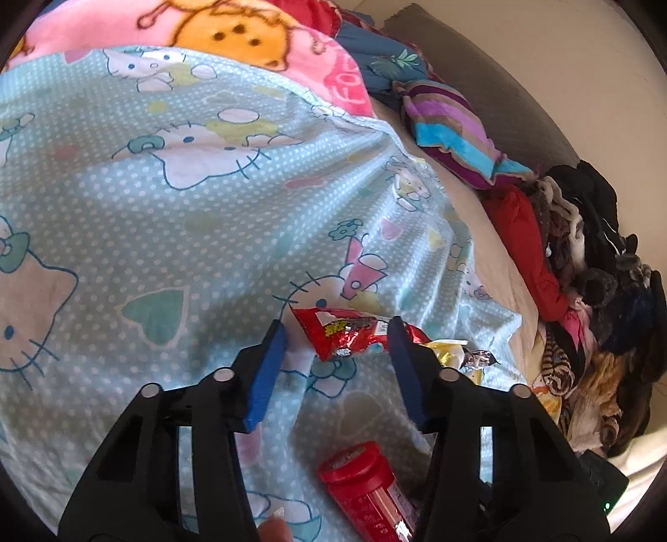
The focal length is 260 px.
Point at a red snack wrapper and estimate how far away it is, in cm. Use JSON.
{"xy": [337, 332], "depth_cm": 11.4}
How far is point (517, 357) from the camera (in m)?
0.336
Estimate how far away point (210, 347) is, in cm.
9.7
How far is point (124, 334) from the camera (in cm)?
7.7
